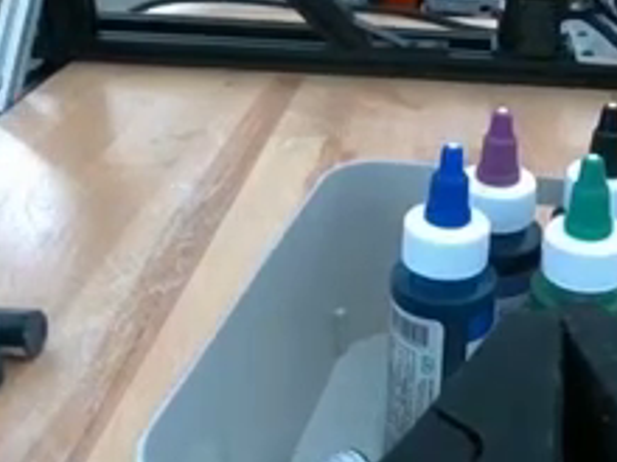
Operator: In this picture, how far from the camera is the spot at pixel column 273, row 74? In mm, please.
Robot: 711 millimeters
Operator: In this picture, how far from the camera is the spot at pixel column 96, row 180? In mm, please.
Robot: 548 millimeters
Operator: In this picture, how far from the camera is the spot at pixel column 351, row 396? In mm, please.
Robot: 355 millimeters
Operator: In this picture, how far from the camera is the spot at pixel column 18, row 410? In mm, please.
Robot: 367 millimeters
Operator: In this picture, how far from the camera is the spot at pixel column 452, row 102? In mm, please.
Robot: 649 millimeters
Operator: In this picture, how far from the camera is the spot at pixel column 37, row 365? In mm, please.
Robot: 391 millimeters
